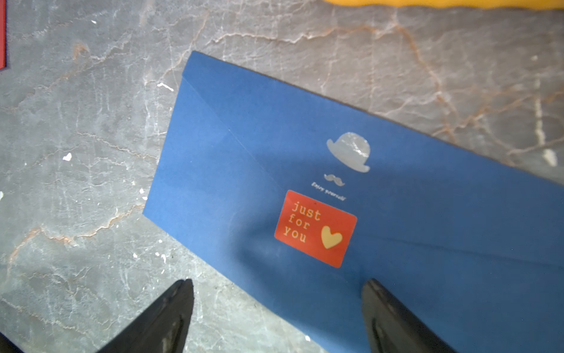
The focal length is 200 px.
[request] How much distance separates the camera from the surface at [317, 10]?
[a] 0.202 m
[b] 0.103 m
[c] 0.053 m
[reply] [b] 0.103 m
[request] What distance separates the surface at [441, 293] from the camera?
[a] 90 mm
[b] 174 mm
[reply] [a] 90 mm
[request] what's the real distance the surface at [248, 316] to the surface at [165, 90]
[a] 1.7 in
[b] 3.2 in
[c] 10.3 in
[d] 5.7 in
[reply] [d] 5.7 in
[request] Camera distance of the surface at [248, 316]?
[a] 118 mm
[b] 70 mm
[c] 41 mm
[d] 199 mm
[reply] [a] 118 mm
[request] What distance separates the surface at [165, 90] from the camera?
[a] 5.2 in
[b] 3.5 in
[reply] [a] 5.2 in
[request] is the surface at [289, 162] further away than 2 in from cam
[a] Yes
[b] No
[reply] [a] Yes
